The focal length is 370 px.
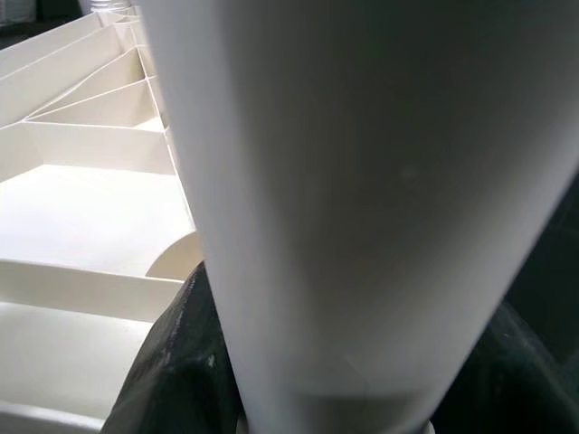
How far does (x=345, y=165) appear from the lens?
1.79 inches

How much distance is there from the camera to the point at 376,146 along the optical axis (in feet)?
0.146

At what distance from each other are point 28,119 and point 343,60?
0.976 ft

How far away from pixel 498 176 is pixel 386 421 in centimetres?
4.1

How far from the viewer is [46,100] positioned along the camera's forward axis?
31.1 centimetres

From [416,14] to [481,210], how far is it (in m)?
0.027

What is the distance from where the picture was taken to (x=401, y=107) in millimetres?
42

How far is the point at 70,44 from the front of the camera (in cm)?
38.6

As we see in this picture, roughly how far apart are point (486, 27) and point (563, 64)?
1.1 centimetres

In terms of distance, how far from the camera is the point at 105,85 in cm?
33.5

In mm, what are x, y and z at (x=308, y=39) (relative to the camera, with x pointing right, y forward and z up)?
(2, 40, 19)

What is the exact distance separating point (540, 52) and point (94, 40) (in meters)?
0.476

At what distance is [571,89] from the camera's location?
43 mm

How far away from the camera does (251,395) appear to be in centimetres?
6.0

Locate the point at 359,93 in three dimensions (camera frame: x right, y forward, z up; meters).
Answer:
(0.008, 0.042, 0.014)

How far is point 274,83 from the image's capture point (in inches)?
1.67

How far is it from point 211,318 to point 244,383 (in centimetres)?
1.2

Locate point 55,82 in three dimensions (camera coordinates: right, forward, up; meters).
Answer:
(-0.217, 0.331, 0.119)
